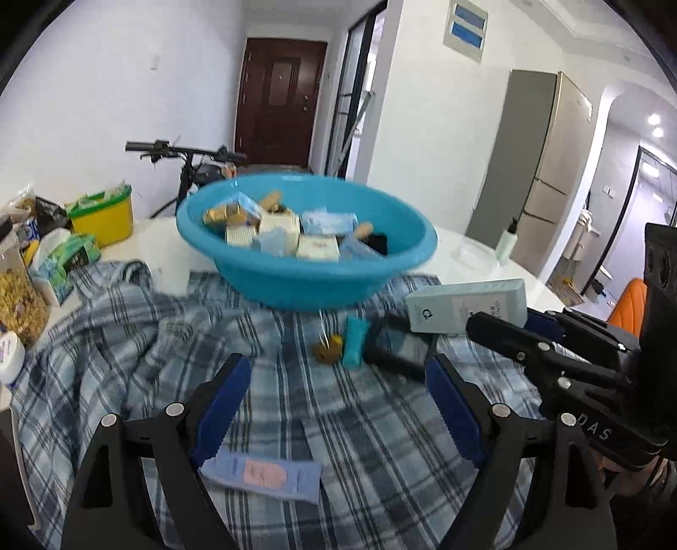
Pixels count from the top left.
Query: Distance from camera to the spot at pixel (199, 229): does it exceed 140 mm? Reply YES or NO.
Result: YES
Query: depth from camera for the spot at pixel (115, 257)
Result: around 327 mm
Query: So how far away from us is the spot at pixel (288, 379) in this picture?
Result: around 231 mm
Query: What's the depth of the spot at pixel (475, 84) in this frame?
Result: around 1179 mm
